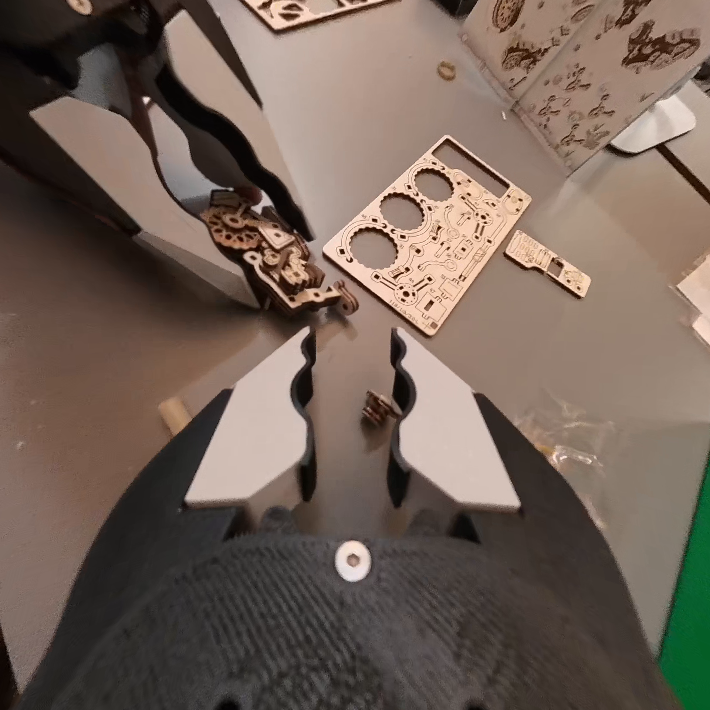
Input: the green bin at (691, 576) vs the upright printed sheet at (576, 58), which is further away
Output: The more distant is the upright printed sheet.
Input: Judging by depth only, is the point at (637, 3) nearer to the viewer than the point at (634, 500)? Write 1 for yes and 0 for no.
Output: 0
Input: The point at (304, 183) is less than 42 centimeters from camera, true? Write 1 for yes and 0 for no.
Output: 1
Input: How far is the upright printed sheet at (576, 58) from the green bin at (691, 576)?
Output: They're about 37.3 centimeters apart.
Input: Range to the point at (70, 506)?
Output: About 12.8 centimeters.
Input: Estimate depth: the point at (37, 355).
Output: It's about 14.4 centimeters away.
